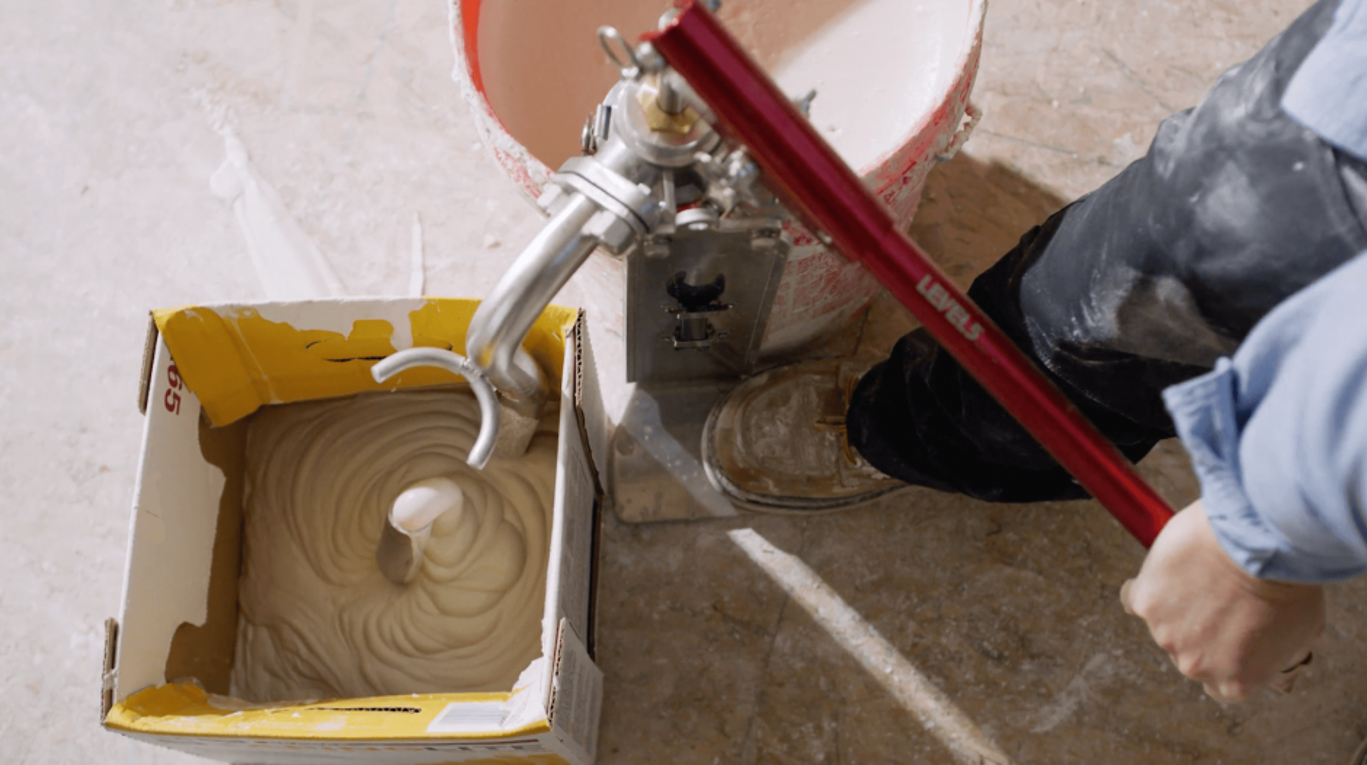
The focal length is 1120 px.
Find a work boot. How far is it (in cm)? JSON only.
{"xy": [791, 442], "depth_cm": 86.5}
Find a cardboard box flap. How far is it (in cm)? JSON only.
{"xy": [325, 348], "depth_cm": 74.7}
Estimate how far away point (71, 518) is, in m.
0.897
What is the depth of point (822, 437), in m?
0.867
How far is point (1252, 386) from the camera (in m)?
0.435
